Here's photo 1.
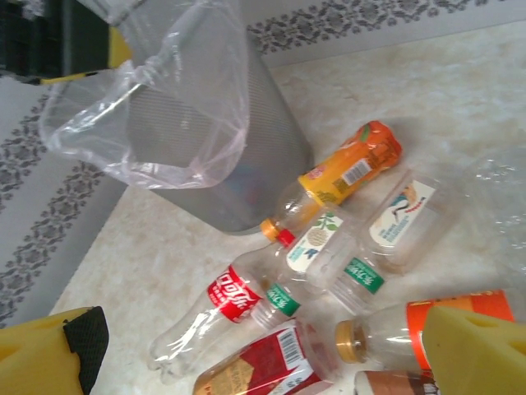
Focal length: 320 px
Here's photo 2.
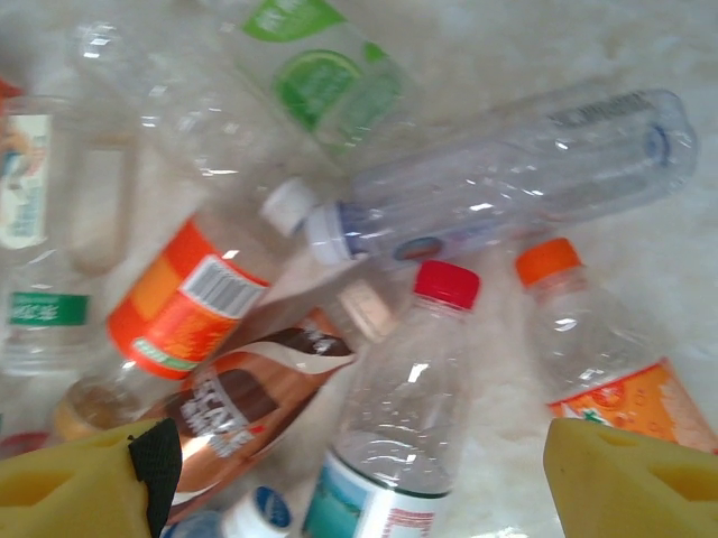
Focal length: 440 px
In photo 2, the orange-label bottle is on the left.
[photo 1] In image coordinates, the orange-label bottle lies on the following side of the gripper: right.
